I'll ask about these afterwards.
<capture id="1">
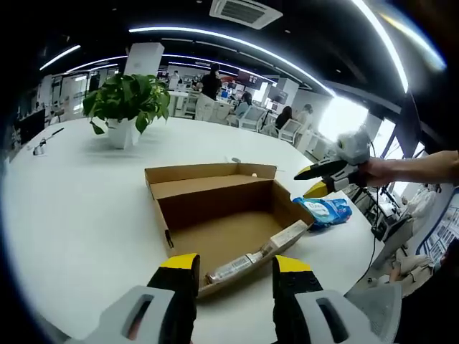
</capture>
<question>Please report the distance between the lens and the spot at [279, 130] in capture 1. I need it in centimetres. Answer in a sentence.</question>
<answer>The spot at [279, 130] in capture 1 sits 278.1 cm from the camera.</answer>
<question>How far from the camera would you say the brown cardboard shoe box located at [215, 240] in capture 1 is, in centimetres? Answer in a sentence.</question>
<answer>The brown cardboard shoe box located at [215, 240] in capture 1 lies at roughly 28.7 cm from the camera.</answer>
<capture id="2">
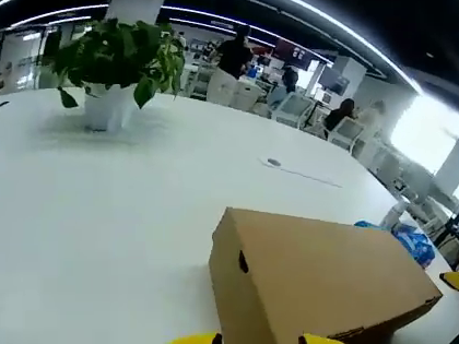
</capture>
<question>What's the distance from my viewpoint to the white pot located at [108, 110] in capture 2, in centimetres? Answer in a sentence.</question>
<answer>The range from the camera to the white pot located at [108, 110] in capture 2 is 50.4 cm.</answer>
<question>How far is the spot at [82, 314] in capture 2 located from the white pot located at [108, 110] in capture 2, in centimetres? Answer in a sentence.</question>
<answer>The distance from the spot at [82, 314] in capture 2 to the white pot located at [108, 110] in capture 2 is 47.1 cm.</answer>
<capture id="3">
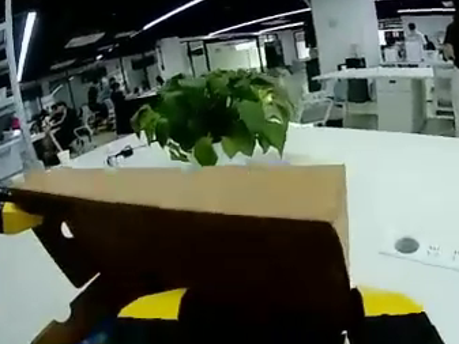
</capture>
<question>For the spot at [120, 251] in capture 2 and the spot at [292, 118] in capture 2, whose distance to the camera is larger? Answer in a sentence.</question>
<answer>Between the spot at [120, 251] in capture 2 and the spot at [292, 118] in capture 2, the one lying at greater depth is the spot at [292, 118] in capture 2.</answer>
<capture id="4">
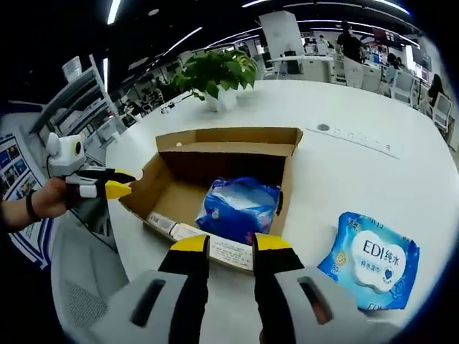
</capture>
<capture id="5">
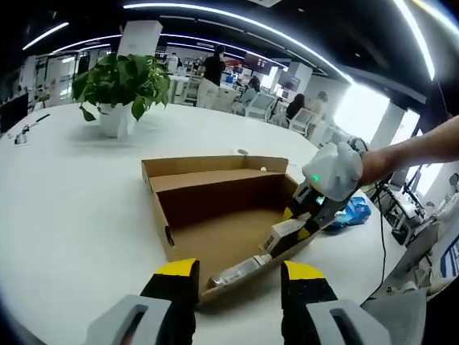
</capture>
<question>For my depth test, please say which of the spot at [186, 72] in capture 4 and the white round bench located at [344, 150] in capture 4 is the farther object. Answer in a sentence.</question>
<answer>Out of the spot at [186, 72] in capture 4 and the white round bench located at [344, 150] in capture 4, the one further from the camera is the spot at [186, 72] in capture 4.</answer>
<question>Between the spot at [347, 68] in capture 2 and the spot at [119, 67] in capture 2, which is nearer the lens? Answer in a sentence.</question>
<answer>Of the spot at [119, 67] in capture 2 and the spot at [347, 68] in capture 2, the lower depth value goes to the spot at [119, 67] in capture 2.</answer>
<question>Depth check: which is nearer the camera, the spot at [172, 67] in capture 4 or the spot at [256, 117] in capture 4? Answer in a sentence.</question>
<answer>Between the spot at [172, 67] in capture 4 and the spot at [256, 117] in capture 4, the lens is nearest to the spot at [256, 117] in capture 4.</answer>
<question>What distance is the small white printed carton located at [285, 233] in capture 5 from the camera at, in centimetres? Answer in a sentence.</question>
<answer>Measured from the camera, the small white printed carton located at [285, 233] in capture 5 is 25.3 cm away.</answer>
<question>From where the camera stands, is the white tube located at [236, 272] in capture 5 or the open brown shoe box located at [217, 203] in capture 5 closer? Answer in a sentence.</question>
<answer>Of the white tube located at [236, 272] in capture 5 and the open brown shoe box located at [217, 203] in capture 5, the camera is closer to the white tube.</answer>
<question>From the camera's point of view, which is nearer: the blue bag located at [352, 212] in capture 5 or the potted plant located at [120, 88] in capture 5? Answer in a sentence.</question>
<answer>The nearer to the camera, of the blue bag located at [352, 212] in capture 5 and the potted plant located at [120, 88] in capture 5, is the potted plant.</answer>
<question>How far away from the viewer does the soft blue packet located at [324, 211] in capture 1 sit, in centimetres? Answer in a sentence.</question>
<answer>The photo places the soft blue packet located at [324, 211] in capture 1 at a depth of 42.6 cm.</answer>
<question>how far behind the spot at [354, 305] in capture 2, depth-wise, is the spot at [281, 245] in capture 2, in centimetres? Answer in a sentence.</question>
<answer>Depth-wise, the spot at [281, 245] in capture 2 exceeds the spot at [354, 305] in capture 2 by 5.2 cm.</answer>
